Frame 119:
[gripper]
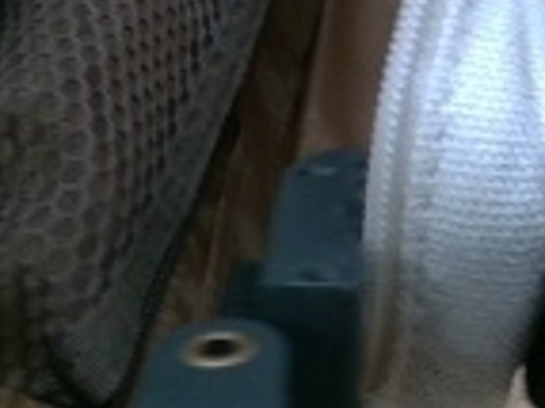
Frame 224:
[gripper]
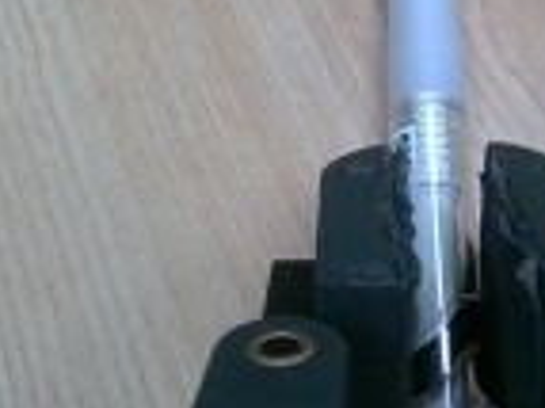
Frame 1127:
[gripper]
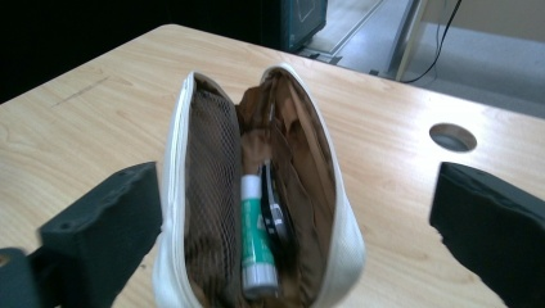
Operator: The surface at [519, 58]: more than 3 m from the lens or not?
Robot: No.
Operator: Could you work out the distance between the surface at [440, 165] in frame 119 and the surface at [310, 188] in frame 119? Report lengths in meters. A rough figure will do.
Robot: 0.02 m.
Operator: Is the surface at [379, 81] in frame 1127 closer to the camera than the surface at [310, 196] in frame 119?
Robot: No.
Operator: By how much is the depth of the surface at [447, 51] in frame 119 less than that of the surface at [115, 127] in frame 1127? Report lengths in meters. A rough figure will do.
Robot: 0.27 m.
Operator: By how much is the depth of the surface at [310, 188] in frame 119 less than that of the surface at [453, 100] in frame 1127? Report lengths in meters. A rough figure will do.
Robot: 0.27 m.
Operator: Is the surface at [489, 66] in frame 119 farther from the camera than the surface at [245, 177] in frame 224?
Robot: No.
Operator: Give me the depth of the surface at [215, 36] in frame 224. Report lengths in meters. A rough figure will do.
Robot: 0.14 m.
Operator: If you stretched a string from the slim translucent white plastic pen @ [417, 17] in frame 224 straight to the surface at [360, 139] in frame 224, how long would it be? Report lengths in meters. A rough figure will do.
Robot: 0.02 m.
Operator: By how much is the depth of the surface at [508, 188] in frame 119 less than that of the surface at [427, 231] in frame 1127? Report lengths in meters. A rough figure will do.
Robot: 0.17 m.
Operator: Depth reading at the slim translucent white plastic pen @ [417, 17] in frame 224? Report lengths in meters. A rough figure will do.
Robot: 0.12 m.
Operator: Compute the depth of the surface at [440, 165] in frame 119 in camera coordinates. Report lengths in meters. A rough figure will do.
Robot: 0.08 m.
